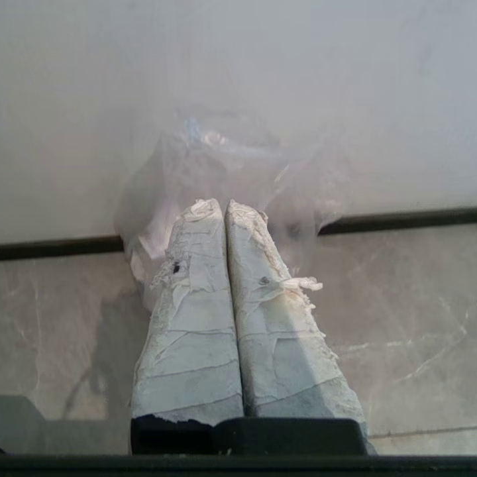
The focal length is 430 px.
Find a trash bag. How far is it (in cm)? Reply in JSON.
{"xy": [220, 159], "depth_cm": 43.2}
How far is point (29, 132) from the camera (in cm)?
57.4
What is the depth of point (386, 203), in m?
0.788
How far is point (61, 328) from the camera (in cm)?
75.1
